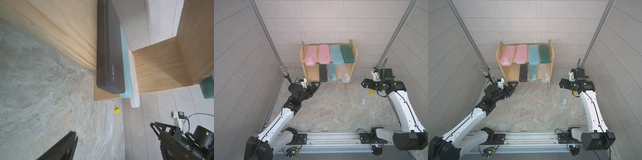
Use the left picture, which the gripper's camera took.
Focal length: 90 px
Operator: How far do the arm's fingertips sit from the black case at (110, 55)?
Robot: The gap is 11.3 centimetres.
